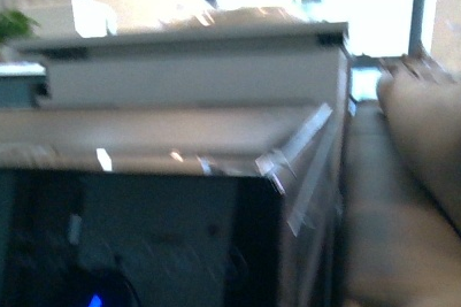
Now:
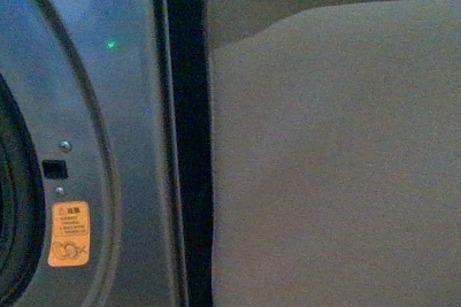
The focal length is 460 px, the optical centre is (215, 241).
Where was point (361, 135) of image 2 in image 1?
out of view
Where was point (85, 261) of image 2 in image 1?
out of view
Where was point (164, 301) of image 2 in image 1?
out of view
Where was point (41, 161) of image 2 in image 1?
out of view
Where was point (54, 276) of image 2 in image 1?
out of view
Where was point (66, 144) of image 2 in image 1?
out of view
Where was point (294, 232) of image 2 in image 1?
out of view
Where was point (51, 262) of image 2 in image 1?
out of view
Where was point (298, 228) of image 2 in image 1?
out of view
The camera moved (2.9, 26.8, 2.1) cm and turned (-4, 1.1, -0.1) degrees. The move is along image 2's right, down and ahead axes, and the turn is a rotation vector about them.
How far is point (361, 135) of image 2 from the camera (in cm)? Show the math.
Same point in image 1: out of view, so can't triangulate
Depth by eye ~ 31.1 cm
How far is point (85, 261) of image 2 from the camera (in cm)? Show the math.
Same point in image 1: out of view, so can't triangulate
Depth by eye ~ 37.8 cm
